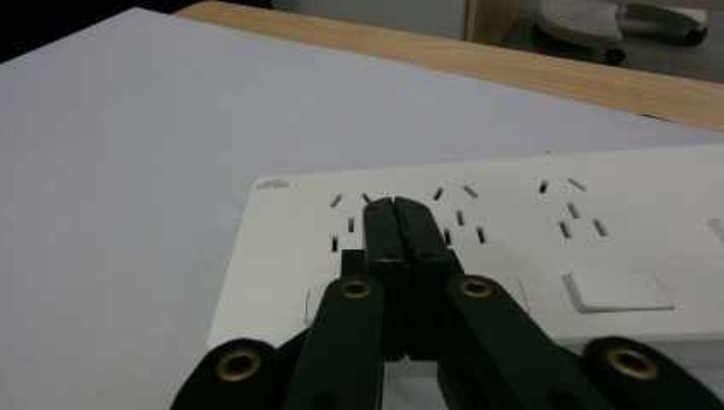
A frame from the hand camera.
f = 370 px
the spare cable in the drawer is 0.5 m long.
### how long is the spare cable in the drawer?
0.5 m

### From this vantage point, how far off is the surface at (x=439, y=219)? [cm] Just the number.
14.9

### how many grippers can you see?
just one

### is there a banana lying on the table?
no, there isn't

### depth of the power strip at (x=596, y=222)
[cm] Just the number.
14.1

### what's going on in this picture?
a black gripper is held over a white panel with socket slots and switches, on a pale surface with a wooden edge behind it.

